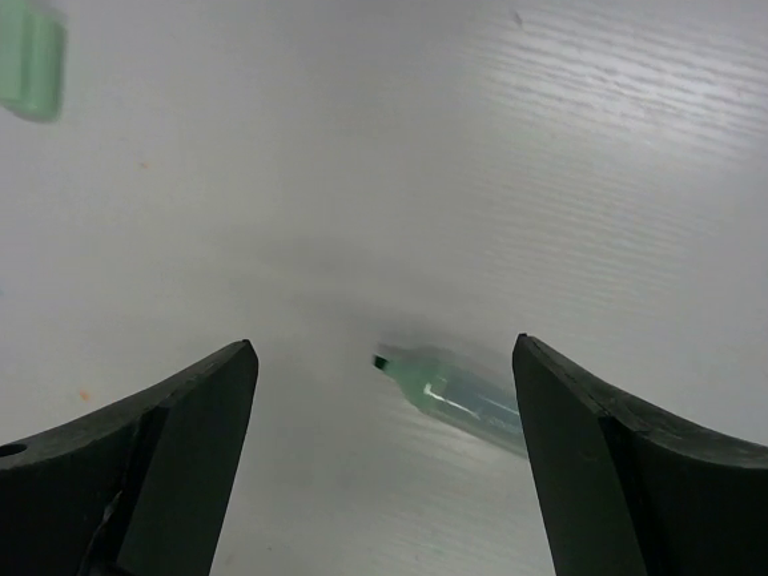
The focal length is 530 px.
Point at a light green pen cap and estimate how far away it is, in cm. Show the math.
Position in the image: (28, 41)
Opposite edges: (24, 116), (30, 0)
Apparent span = √((30 - 24)² + (116 - 0)²) = 116 px
Real span ≈ 5.0 cm
Distance = focal length × real span / apparent span = 530 × 5.0 / 116 = 22.8 cm
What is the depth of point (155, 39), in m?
0.223
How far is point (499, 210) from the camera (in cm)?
21.4
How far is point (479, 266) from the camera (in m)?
0.219
